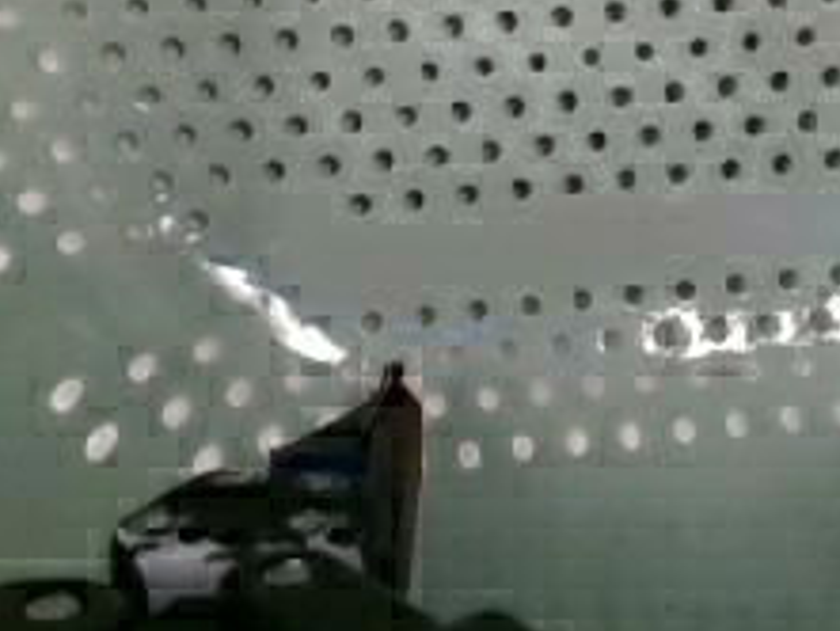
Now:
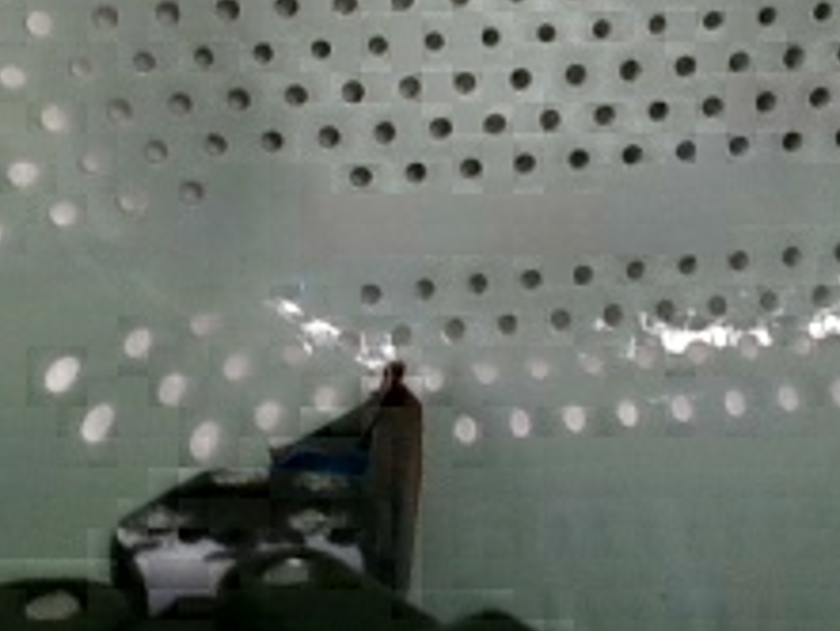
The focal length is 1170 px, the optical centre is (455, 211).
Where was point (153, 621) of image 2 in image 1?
on the gripper
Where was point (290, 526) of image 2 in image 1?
on the gripper
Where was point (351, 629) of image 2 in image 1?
on the gripper
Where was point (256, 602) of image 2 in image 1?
on the gripper
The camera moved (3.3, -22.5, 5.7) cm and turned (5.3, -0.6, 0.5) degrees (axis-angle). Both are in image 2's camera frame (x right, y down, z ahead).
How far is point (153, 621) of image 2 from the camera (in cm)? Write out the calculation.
Match in image 1: it moves with the camera, so can't triangulate
Depth ≈ 10.3 cm
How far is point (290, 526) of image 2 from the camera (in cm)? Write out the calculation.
Match in image 1: it moves with the camera, so can't triangulate
Depth ≈ 11.5 cm
